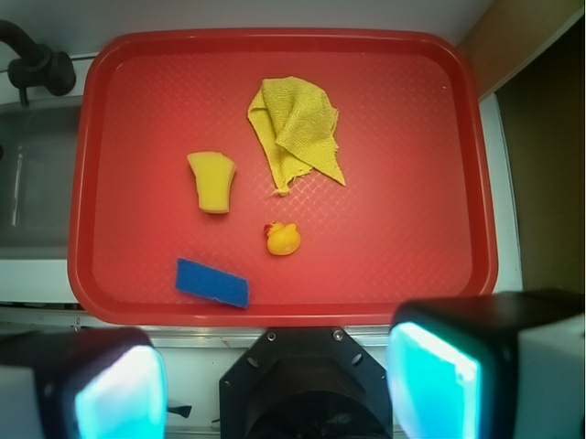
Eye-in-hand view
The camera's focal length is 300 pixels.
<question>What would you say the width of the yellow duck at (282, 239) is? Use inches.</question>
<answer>1.2 inches</answer>
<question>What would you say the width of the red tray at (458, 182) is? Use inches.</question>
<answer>16.1 inches</answer>
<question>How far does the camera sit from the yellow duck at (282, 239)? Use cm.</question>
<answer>27.9 centimetres</answer>
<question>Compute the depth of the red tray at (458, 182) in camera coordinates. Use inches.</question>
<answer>12.0 inches</answer>
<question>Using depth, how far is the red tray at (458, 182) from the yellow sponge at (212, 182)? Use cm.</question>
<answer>24.9 centimetres</answer>
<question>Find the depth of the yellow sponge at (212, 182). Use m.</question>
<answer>0.283 metres</answer>
